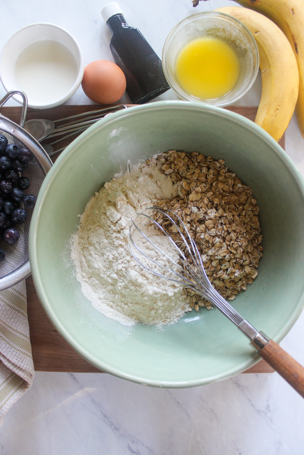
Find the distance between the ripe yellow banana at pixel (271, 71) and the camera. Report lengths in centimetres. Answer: 43.3 centimetres
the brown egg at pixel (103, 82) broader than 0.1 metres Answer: no
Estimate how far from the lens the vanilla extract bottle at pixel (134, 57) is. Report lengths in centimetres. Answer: 44.8 centimetres
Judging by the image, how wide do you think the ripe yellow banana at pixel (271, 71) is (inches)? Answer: 1.8 inches
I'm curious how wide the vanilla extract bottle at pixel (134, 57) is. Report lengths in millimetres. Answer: 48 millimetres
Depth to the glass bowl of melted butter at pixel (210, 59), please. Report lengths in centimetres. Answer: 44.7 centimetres
